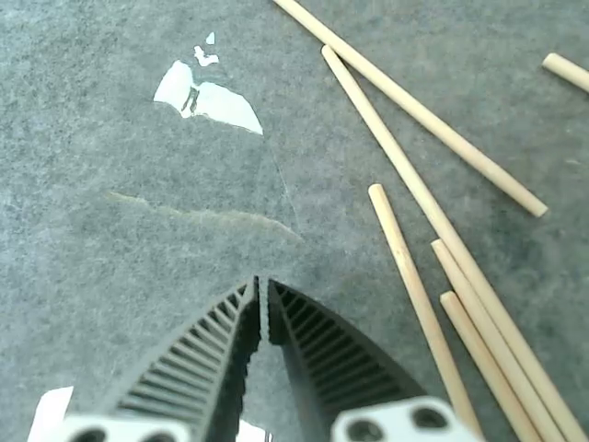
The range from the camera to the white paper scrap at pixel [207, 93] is 175 millimetres.
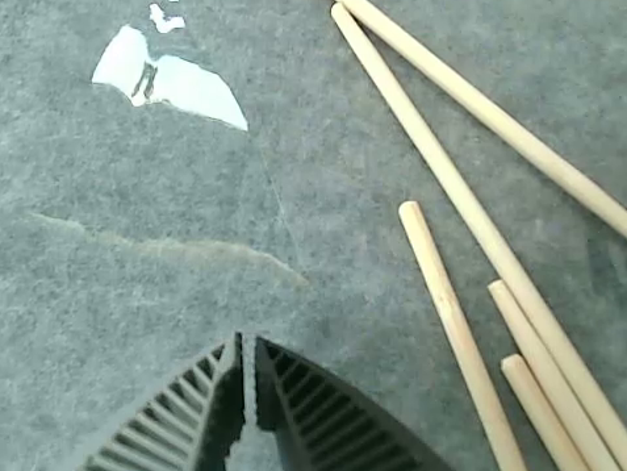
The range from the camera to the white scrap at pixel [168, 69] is 173 millimetres.
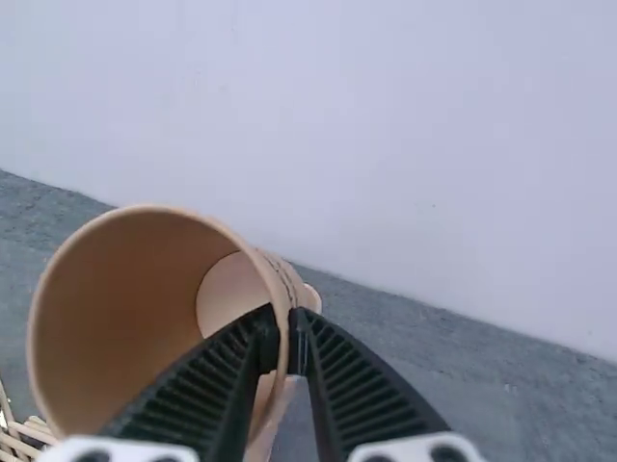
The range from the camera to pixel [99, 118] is 463 millimetres.
